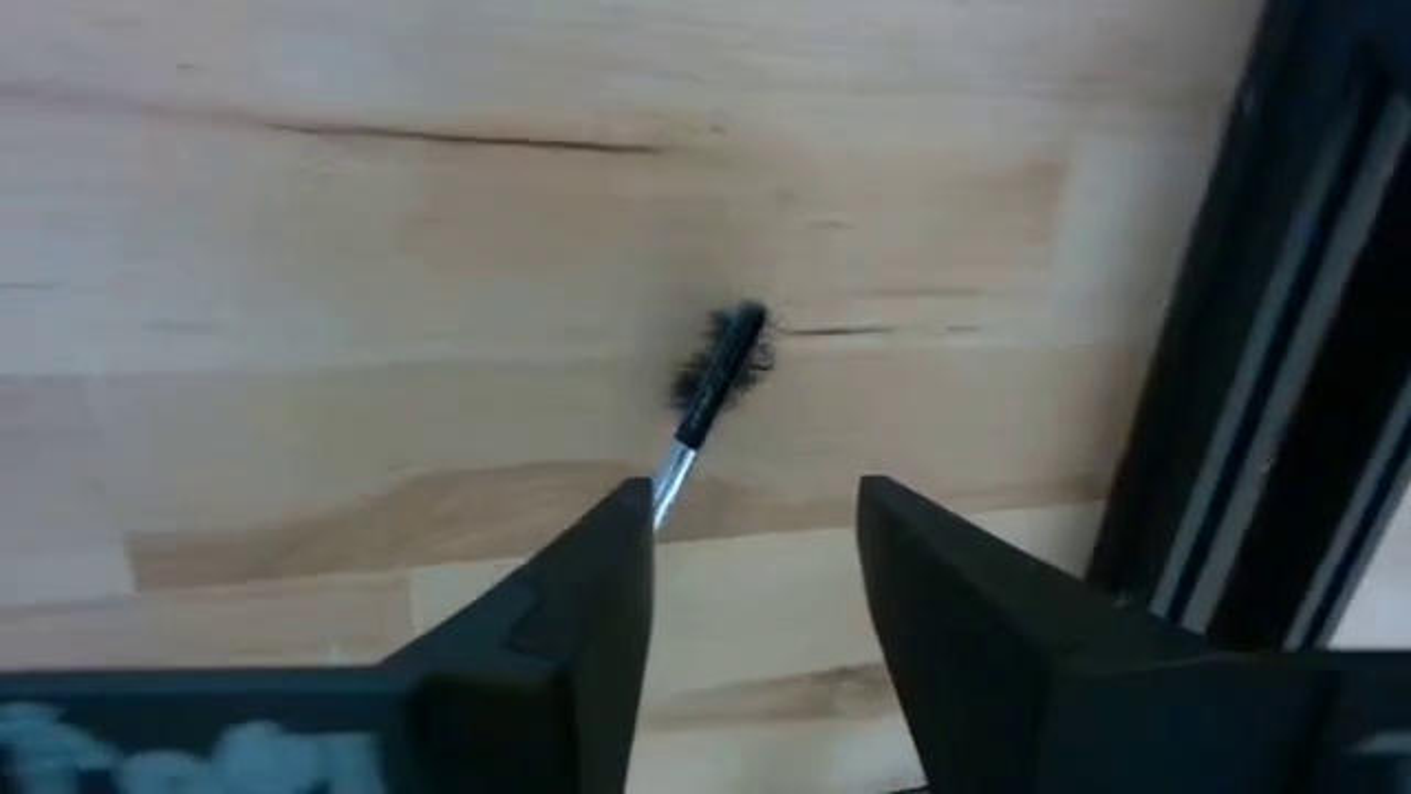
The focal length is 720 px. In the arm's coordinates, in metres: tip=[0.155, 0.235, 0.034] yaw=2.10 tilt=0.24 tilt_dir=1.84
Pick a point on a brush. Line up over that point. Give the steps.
Brush: at (728, 367)
Where the gripper would land: (703, 395)
Gap right in the image ≈ 0.005 m
Gap up in the image ≈ 0.005 m
Image right, in the arm's axes = (cos(yaw), sin(yaw)) = (cos(2.10), sin(2.10)) = (-0.505, 0.863)
Image up, in the arm's axes = (-sin(yaw), cos(yaw)) = (-0.863, -0.505)
Move = gap right × image right + gap up × image up = 0.005 × (-0.505, 0.863) + 0.005 × (-0.863, -0.505) = (-0.007, 0.002) m
Target = tip + move = (0.155, 0.235) + (-0.007, 0.002) = (0.148, 0.237) m
Length of the move = √((-0.007)² + 0.002²) = 0.007 m
Lined up before moving (within 0.02 m)? 0.007 < 0.02, so yes
